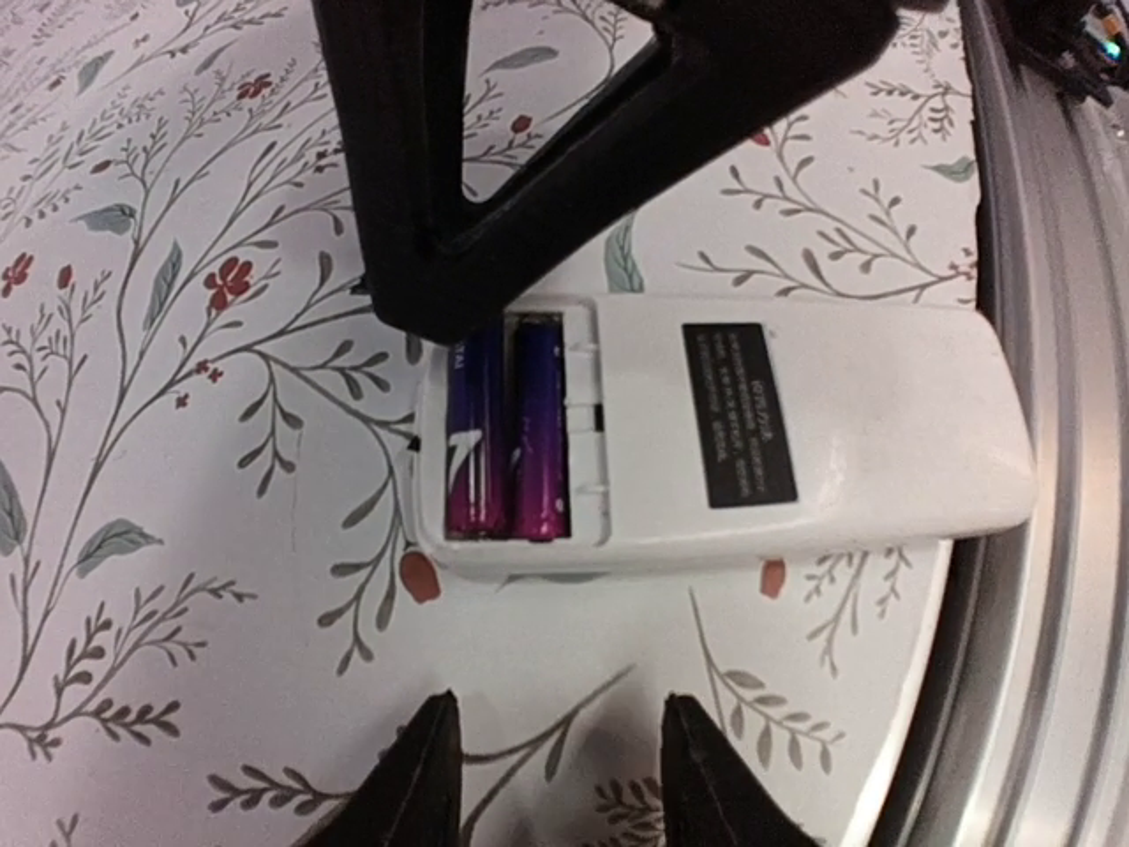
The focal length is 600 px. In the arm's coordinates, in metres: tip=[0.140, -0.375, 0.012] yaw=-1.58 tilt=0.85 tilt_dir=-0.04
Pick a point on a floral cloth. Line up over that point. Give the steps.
Floral cloth: pixel (230, 625)
Spot straight below the gripper: (560, 715)
Error right in the picture ≈ -0.068 m
Error up in the picture ≈ 0.012 m
Picture right, in the arm's axes = (cos(yaw), sin(yaw)) = (cos(-1.58), sin(-1.58)) = (-0.009, -1.000)
Picture up, in the arm's axes = (-sin(yaw), cos(yaw)) = (1.000, -0.009)
Move = error right × picture right + error up × picture up = -0.068 × (-0.009, -1.000) + 0.012 × (1.000, -0.009) = (0.013, 0.068) m
Goal = tip + move = (0.140, -0.375) + (0.013, 0.068) = (0.153, -0.307) m
Distance to move = √(0.013² + 0.068²) = 0.069 m
Already lined up (within 0.02 m)? 0.069 ≥ 0.02, so no
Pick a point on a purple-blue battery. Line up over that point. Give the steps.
Purple-blue battery: pixel (538, 339)
Spot straight below the gripper: (560, 715)
Error right in the picture ≈ -0.006 m
Error up in the picture ≈ 0.069 m
Picture right, in the arm's axes = (cos(yaw), sin(yaw)) = (cos(-1.58), sin(-1.58)) = (-0.009, -1.000)
Picture up, in the arm's axes = (-sin(yaw), cos(yaw)) = (1.000, -0.009)
Move = error right × picture right + error up × picture up = -0.006 × (-0.009, -1.000) + 0.069 × (1.000, -0.009) = (0.069, 0.005) m
Goal = tip + move = (0.140, -0.375) + (0.069, 0.005) = (0.209, -0.370) m
Distance to move = √(0.069² + 0.005²) = 0.069 m
Already lined up (within 0.02 m)? 0.069 ≥ 0.02, so no
